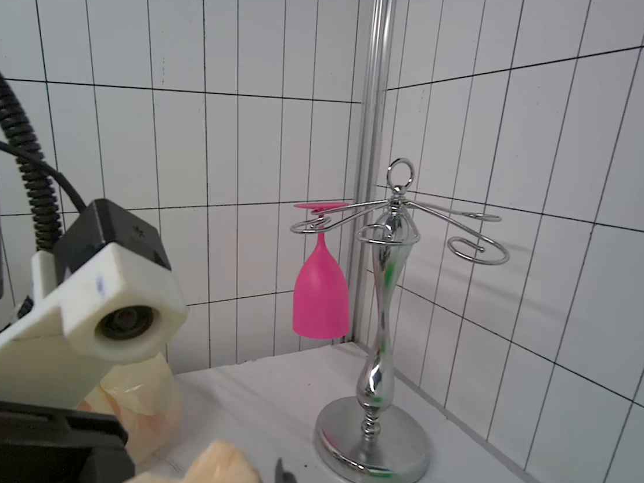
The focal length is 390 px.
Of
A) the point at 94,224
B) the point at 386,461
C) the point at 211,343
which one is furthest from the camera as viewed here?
the point at 211,343

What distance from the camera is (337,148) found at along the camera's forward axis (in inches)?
29.64

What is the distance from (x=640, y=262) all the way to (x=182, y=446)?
1.812 feet

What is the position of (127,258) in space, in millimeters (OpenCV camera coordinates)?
(-61, 5, 113)

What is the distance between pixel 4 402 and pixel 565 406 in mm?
551

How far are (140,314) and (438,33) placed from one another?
0.653 metres

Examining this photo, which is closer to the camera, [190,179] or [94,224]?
[94,224]

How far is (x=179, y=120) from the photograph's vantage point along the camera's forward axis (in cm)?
60.2

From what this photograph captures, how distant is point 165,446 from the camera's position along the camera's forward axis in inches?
18.77

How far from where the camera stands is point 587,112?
47.7 cm

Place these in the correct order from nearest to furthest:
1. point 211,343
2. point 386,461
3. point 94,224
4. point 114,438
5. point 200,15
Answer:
point 94,224
point 114,438
point 386,461
point 200,15
point 211,343

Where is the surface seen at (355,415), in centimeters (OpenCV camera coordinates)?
(4.4, 23.4, 55.3)

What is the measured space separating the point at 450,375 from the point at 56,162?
666mm

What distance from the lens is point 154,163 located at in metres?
0.595

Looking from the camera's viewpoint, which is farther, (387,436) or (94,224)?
(387,436)

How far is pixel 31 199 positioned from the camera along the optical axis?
136 millimetres

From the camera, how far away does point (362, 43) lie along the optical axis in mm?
736

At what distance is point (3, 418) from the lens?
0.117 meters

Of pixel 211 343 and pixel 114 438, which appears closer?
pixel 114 438

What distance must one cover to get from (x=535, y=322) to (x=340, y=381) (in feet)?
1.030

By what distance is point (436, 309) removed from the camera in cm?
65.4

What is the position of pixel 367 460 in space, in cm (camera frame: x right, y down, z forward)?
(5.4, 25.3, 47.5)

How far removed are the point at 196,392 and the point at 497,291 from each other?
472 mm
